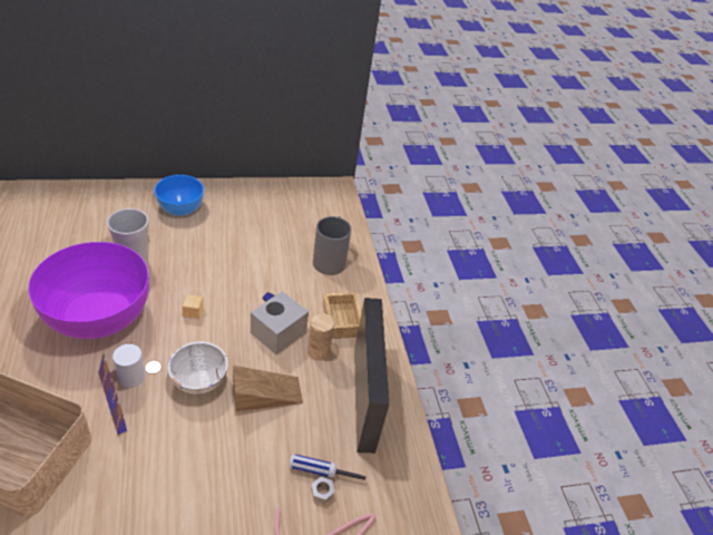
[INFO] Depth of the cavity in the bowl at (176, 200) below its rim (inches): 2.1
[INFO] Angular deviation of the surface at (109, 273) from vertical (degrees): 36
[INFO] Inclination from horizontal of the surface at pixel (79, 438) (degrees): 90
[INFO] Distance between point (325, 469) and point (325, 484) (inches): 0.8
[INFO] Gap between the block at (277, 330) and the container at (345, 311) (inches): 1.6
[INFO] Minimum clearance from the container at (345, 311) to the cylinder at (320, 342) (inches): 0.6
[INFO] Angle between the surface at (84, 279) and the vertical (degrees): 41
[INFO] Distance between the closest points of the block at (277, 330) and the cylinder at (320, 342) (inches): 1.1
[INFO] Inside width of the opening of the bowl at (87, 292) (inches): 7.6
